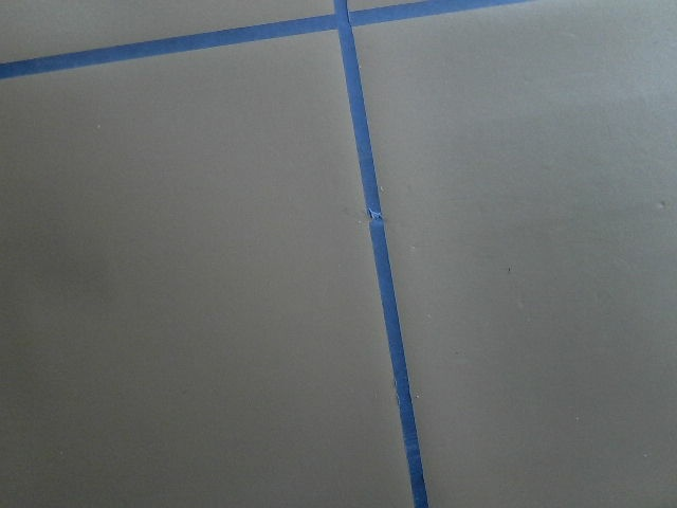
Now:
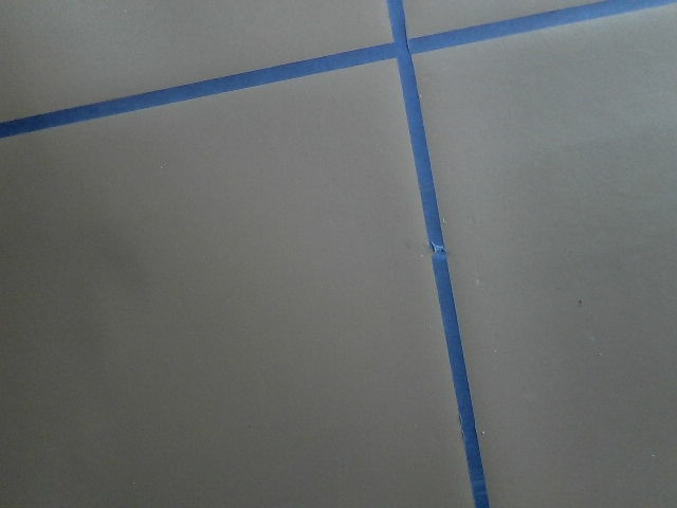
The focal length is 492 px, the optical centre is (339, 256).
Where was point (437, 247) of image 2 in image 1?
[374, 213]
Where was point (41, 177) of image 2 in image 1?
out of view
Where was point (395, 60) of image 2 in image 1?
[335, 31]
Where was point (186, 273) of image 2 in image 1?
[122, 235]
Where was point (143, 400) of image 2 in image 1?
[73, 365]
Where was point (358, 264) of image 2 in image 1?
[297, 228]
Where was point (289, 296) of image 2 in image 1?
[227, 260]
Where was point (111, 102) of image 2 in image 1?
[49, 58]
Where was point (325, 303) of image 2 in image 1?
[263, 267]
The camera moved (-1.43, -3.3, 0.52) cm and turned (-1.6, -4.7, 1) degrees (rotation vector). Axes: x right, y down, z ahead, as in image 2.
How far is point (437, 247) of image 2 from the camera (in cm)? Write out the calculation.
Match in image 1: (374, 213)
Lens distortion: small
Without the rotation = (374, 213) rotated by (1.6, 4.7, -1) degrees = (414, 198)
Parallax in y = 198 - 247 = -49 px
Pixels from centre = 198 - 256 = -58 px
Depth = (focal length * move down - pixels from centre * move ahead) / parallax = (492 * (-3.3) - (-58) * 0.52) / (-49) = (-1623.6 - (-30.16)) / (-49) = -1593.44 / (-49) = 32.5 cm
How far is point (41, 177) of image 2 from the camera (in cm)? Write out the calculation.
Match in image 1: out of view, so can't triangulate
Estimated depth ~ 33.2 cm
